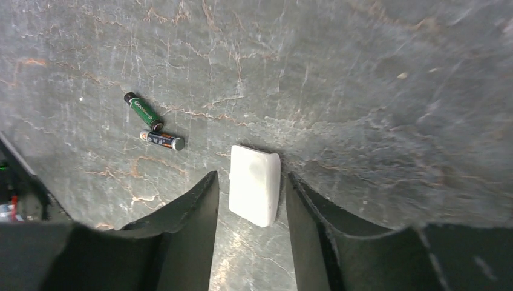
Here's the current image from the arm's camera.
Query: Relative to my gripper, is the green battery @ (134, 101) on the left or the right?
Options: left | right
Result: left
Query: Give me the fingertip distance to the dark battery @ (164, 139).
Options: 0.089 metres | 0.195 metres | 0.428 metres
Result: 0.089 metres
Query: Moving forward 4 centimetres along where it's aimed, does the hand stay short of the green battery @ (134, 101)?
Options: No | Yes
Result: Yes
